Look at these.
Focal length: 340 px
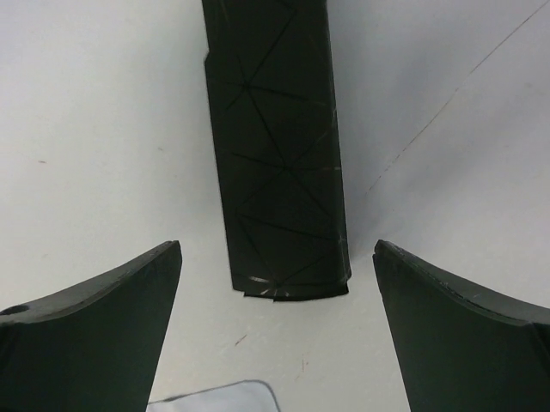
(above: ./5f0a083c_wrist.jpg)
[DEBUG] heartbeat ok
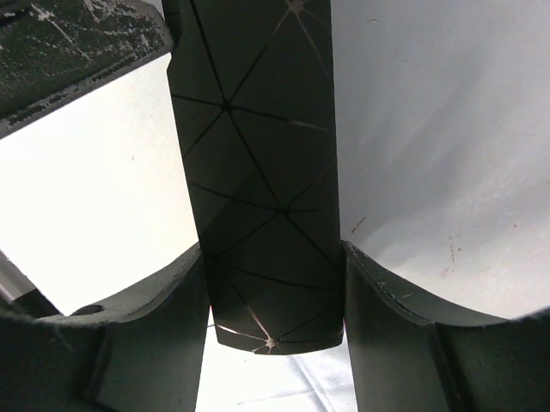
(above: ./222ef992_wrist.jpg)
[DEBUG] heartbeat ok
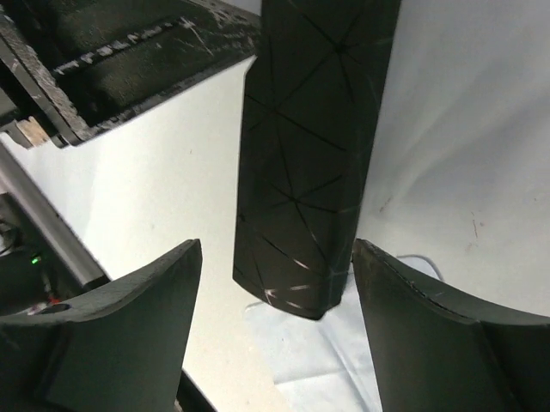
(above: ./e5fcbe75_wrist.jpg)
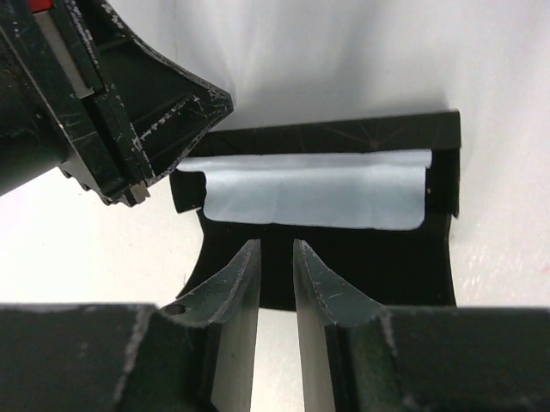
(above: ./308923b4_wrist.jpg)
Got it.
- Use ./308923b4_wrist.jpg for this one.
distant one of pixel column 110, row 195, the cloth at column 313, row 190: The cloth at column 313, row 190
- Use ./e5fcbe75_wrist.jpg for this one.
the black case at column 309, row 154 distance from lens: 139 mm
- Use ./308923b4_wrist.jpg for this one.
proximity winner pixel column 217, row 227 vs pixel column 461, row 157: Pixel column 461, row 157
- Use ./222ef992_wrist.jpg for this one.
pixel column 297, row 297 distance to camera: 131 mm
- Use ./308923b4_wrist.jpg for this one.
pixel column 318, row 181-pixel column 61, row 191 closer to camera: Pixel column 318, row 181
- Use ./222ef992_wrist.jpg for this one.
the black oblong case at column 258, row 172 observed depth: 116 mm
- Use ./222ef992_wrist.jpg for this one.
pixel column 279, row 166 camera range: 115 mm
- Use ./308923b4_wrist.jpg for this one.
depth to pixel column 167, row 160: 174 mm
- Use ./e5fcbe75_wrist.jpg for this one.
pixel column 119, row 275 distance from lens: 308 mm
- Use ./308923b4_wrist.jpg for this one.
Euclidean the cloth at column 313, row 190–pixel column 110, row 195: 116 mm
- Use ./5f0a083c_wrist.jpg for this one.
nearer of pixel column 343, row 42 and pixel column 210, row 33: Pixel column 210, row 33
